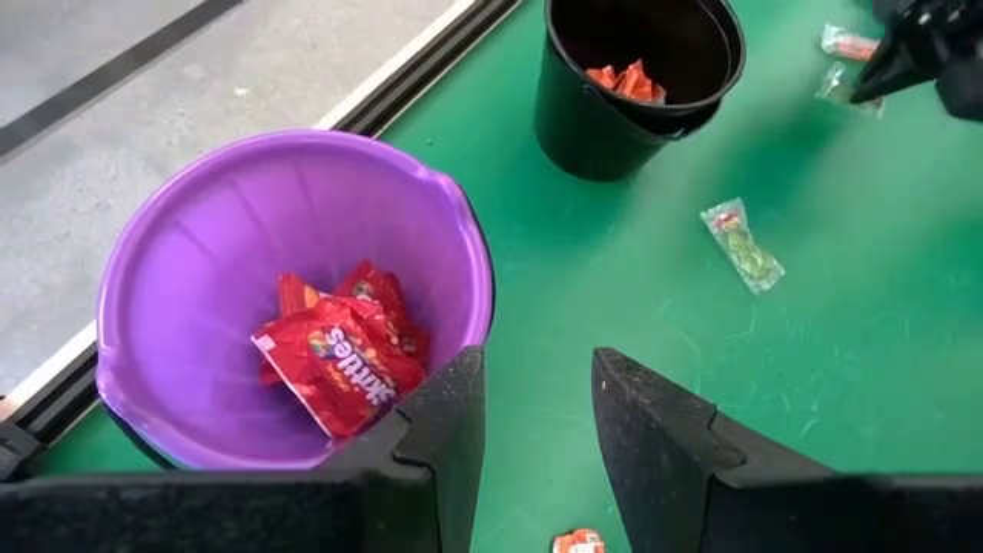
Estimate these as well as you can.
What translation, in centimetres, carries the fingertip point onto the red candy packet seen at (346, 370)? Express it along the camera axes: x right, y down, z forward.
(-9.6, 3.2, 17.5)
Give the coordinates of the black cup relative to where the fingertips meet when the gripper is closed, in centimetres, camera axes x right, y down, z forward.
(6.6, -12.6, 24.2)
